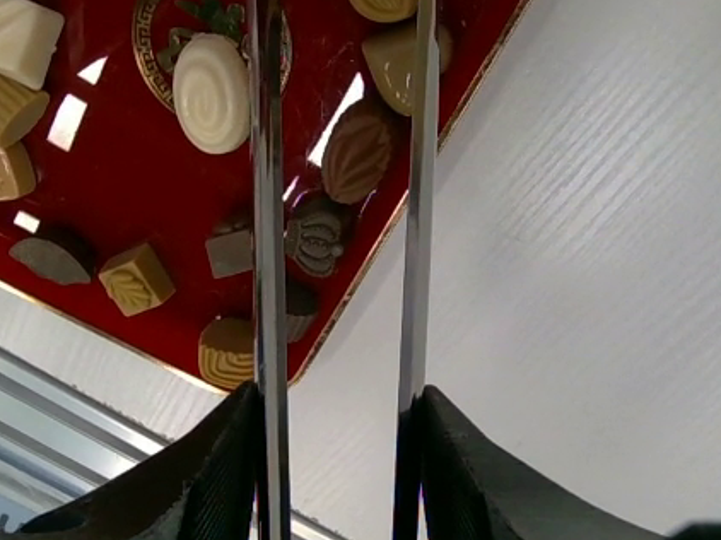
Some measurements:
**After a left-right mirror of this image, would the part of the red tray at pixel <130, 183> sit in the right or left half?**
right

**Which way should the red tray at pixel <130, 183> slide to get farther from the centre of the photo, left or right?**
left

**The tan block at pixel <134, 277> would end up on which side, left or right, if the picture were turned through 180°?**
right

